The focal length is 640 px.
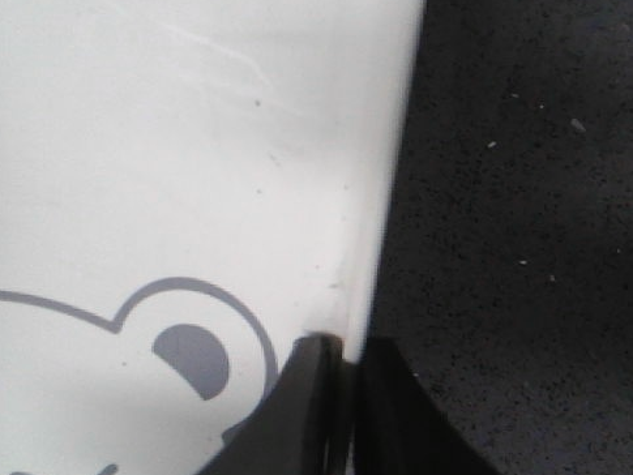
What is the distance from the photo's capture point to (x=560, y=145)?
28.2 centimetres

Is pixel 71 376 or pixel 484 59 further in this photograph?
pixel 484 59

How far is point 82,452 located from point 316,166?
0.082 m

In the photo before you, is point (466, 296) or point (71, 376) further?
point (466, 296)

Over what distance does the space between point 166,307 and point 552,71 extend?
0.216m

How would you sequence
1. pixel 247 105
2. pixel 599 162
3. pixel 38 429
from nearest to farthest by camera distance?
pixel 247 105, pixel 38 429, pixel 599 162

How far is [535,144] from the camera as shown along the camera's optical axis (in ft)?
0.931

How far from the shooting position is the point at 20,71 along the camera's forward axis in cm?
13.4

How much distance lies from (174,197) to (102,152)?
0.017m

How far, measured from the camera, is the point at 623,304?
278 mm

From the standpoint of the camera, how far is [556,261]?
0.927ft

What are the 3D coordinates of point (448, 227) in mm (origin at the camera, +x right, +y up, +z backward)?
(60, 5, -290)

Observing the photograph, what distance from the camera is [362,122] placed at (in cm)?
12.9

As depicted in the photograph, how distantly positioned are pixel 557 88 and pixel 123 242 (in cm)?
21.6

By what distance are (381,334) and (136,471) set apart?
16.8 centimetres

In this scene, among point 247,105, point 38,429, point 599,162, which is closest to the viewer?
point 247,105

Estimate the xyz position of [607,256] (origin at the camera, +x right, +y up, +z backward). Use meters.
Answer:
(0.128, -0.008, -0.280)

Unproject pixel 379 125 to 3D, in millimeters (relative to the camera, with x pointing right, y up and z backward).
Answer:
(13, 23, -133)

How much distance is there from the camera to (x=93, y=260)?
0.143 metres

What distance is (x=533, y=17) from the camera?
28.5cm

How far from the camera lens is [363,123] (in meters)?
0.130

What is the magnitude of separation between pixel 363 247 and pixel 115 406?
0.064 meters

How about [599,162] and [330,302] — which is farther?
[599,162]
